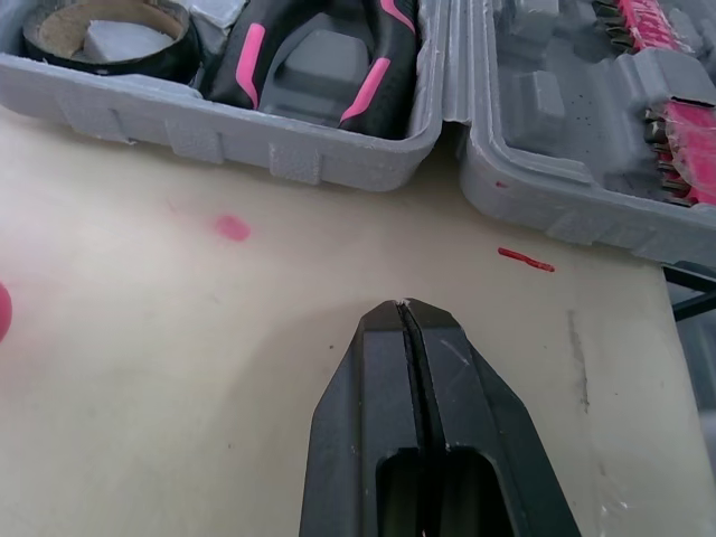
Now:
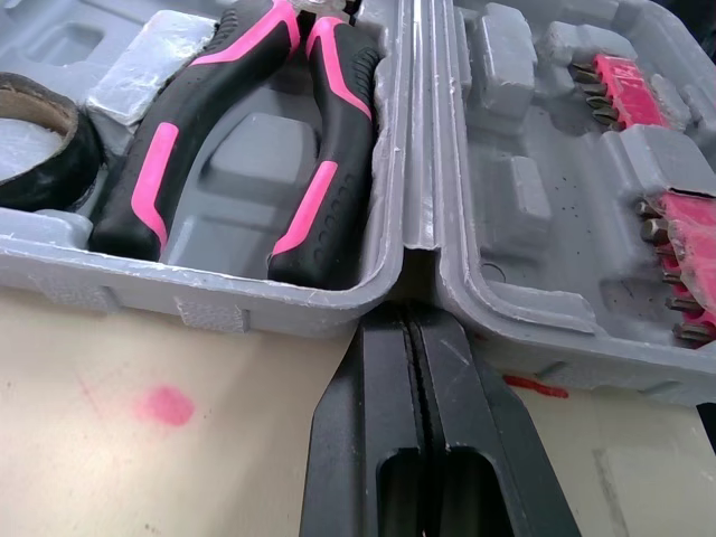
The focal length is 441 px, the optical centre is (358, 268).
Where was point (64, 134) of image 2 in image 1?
[174, 34]
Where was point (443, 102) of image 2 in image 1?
[477, 19]
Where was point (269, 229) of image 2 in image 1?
[330, 116]
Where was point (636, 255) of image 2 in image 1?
[637, 153]
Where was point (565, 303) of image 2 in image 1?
[569, 166]
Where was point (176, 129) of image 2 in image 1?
[263, 29]
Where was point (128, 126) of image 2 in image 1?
[223, 29]
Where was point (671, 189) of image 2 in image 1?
[673, 98]
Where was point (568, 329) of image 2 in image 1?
[570, 181]
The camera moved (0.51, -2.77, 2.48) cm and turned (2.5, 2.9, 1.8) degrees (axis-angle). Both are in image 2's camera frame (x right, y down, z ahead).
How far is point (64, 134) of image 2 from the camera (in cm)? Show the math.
In image 1: (174, 34)
Lens distortion: small
With the camera's turn undone = (174, 34) rotated by (-2.5, -2.9, -1.8) degrees = (145, 59)
Parallax in x = 145 - 64 = 81 px
Pixels from centre = 145 - 358 = -213 px
Depth = (focal length * move right - pixels from centre * move ahead) / parallax = (441 * 0.51 - (-213) * 2.48) / 81 = (224.91 - (-528.24)) / 81 = 753.15 / 81 = 9.3 cm
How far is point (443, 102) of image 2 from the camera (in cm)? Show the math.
In image 1: (477, 19)
Lens distortion: small
With the camera's turn undone = (477, 19) rotated by (-2.5, -2.9, -1.8) degrees = (444, 43)
Parallax in y = 43 - 102 = -59 px
Pixels from centre = 43 - 268 = -225 px
Depth = (focal length * move down - pixels from centre * move ahead) / parallax = (441 * (-2.77) - (-225) * 2.48) / (-59) = (-1221.57 - (-558)) / (-59) = -663.57 / (-59) = 11.2 cm
